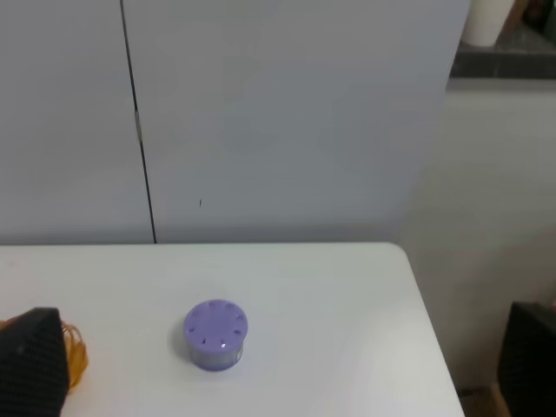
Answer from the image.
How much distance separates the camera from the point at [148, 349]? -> It's about 65.5 cm away.
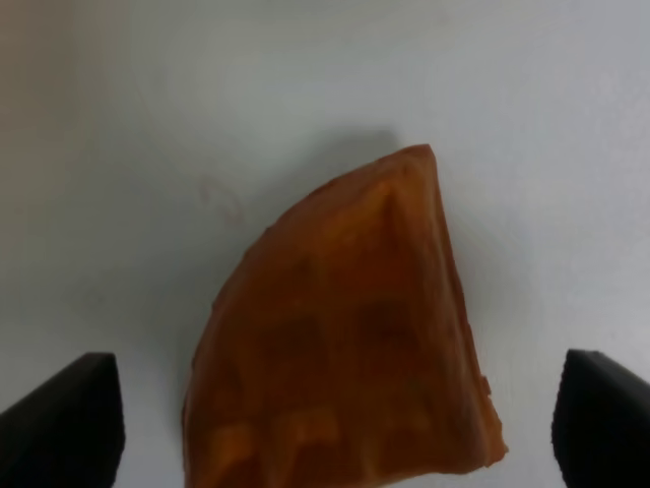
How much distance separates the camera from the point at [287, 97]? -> It's about 17.2 cm away.
